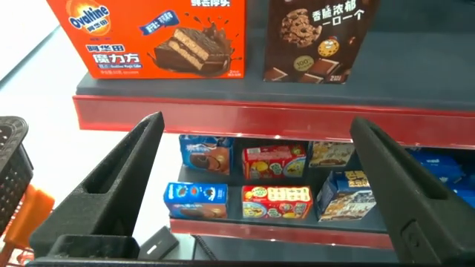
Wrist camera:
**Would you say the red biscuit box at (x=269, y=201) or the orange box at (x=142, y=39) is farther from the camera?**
the red biscuit box

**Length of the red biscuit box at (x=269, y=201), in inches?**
about 5.7 inches

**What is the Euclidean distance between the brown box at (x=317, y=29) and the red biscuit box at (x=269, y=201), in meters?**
about 0.381 meters

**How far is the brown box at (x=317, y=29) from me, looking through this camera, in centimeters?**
about 20.7 centimeters

